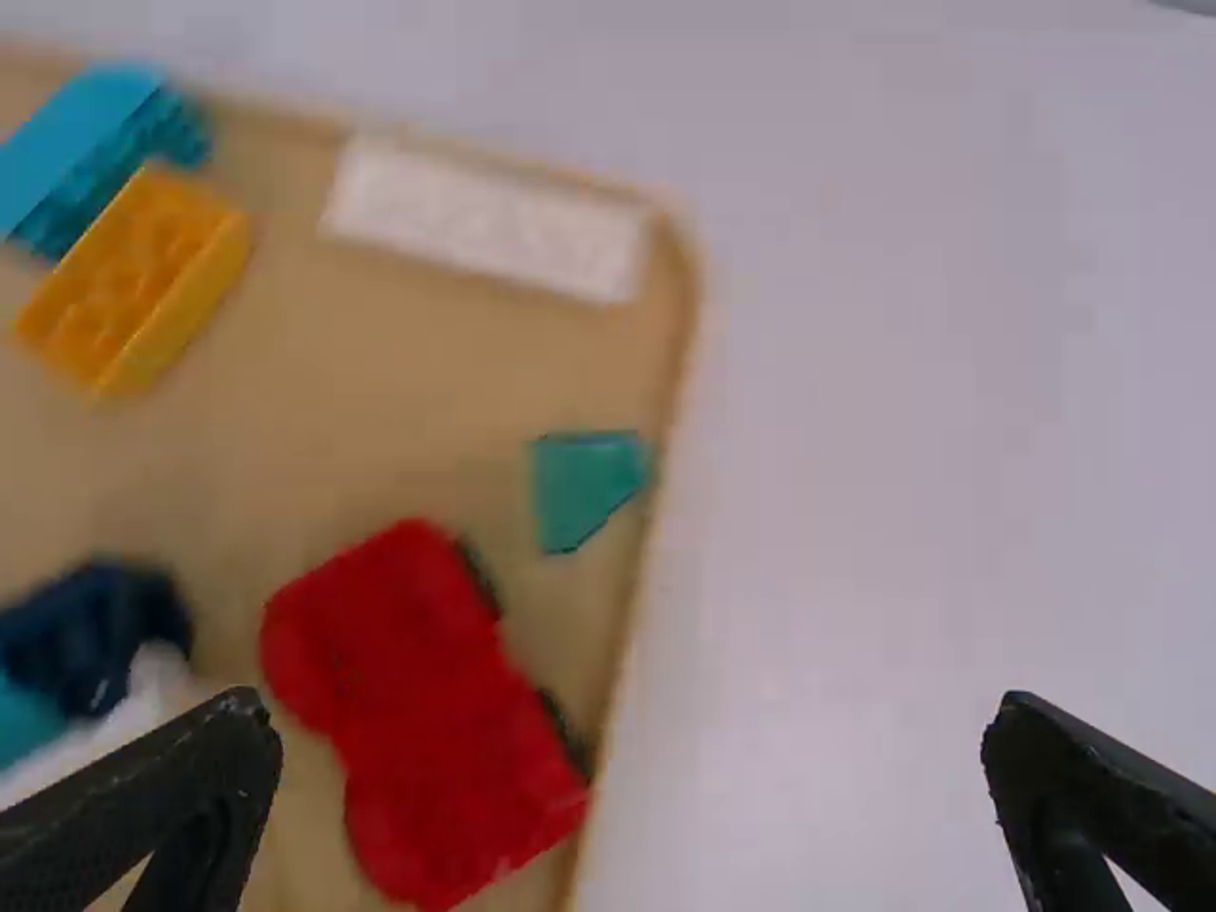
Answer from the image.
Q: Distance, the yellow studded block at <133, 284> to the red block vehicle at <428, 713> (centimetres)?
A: The distance is about 14.7 cm.
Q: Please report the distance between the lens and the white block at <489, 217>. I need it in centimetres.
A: It's about 22.6 cm away.
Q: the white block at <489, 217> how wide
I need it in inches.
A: Something like 1.2 in.
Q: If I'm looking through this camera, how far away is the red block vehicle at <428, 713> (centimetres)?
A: Close to 18.8 cm.
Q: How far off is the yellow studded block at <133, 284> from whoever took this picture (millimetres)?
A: About 209 mm.
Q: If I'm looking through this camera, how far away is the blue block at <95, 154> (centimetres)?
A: 20.8 cm or so.
